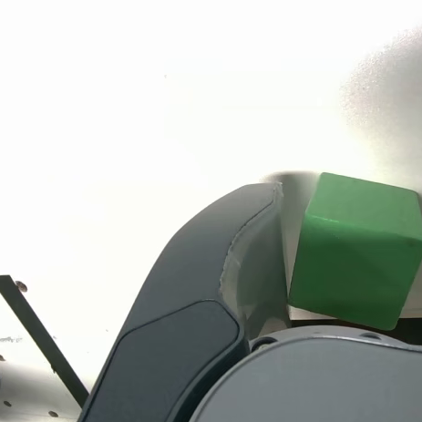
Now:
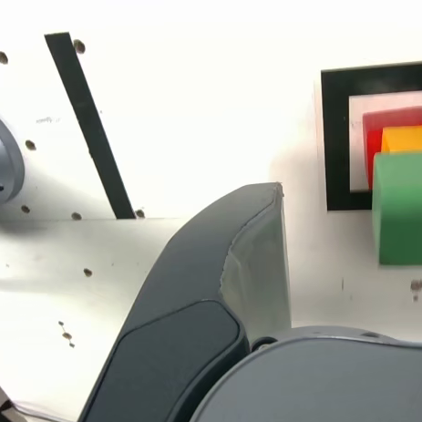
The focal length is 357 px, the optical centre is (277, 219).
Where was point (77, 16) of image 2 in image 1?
[10, 259]
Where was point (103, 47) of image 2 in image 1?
[41, 287]
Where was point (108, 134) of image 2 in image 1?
[63, 353]
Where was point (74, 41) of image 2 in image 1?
[16, 282]
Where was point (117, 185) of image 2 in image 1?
[82, 392]
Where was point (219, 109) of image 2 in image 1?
hidden
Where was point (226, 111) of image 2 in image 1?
hidden
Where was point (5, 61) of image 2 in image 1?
out of view
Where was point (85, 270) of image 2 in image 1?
out of view
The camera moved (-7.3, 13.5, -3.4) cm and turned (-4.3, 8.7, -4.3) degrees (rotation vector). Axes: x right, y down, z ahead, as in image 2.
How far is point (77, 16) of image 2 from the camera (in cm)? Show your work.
Same point in image 1: (10, 259)
Lens distortion: small
Corrected for the turn = (10, 259) rotated by (4.3, -8.7, 4.3) degrees = (-86, 211)
Parallax in y = 211 - 16 = 195 px
Pixels from centre = 211 - 219 = -8 px
Depth = (focal length × move down - pixels from centre × move ahead) / parallax = (357 × 13.5 - (-8) × (-3.4)) / 195 = (4819.5 - 27.2) / 195 = 4792.3 / 195 = 24.6 cm
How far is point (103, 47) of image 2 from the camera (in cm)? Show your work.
Same point in image 1: (41, 287)
Lens distortion: small
Corrected for the turn = (41, 287) rotated by (4.3, -8.7, 4.3) degrees = (-47, 244)
Parallax in y = 244 - 47 = 197 px
Pixels from centre = 244 - 219 = 25 px
Depth = (focal length × move down - pixels from centre × move ahead) / parallax = (357 × 13.5 - 25 × (-3.4)) / 197 = (4819.5 - (-85)) / 197 = 4904.5 / 197 = 24.9 cm
